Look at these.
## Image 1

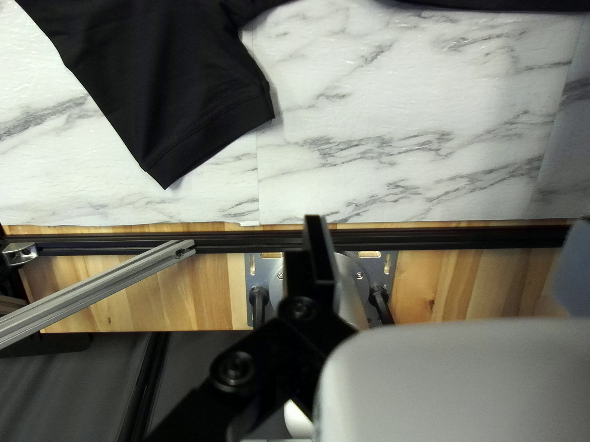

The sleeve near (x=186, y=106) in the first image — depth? around 16.9 inches
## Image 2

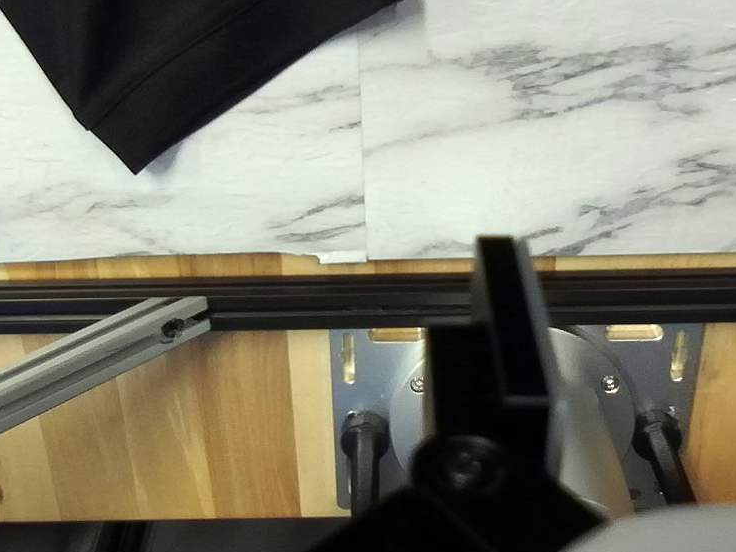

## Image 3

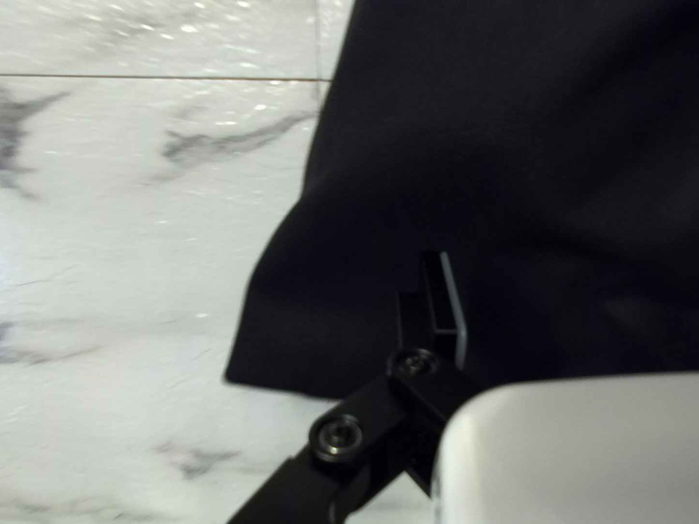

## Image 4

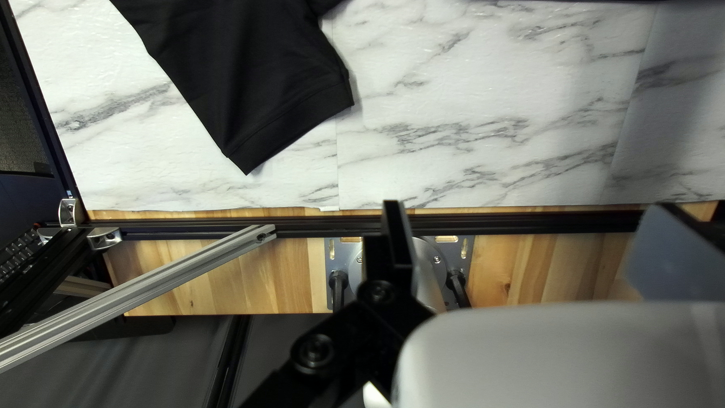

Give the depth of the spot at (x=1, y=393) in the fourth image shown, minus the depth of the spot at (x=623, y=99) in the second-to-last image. 25.5 inches
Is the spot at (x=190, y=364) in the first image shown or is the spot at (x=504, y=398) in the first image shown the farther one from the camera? the spot at (x=190, y=364) in the first image shown
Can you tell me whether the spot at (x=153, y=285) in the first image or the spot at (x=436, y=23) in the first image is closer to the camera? the spot at (x=436, y=23) in the first image
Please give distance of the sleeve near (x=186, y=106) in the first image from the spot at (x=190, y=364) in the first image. around 27.6 inches
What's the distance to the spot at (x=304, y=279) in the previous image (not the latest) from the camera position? around 8.2 inches
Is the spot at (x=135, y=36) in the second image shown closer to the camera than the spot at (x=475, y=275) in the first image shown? yes
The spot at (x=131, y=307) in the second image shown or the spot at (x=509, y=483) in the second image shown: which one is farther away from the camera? the spot at (x=131, y=307) in the second image shown
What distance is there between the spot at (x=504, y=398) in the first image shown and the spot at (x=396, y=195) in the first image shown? around 17.2 inches
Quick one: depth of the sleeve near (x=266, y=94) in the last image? around 17.1 inches
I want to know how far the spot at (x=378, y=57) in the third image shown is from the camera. around 7.4 inches
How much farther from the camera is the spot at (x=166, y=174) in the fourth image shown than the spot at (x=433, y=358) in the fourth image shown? around 15.9 inches
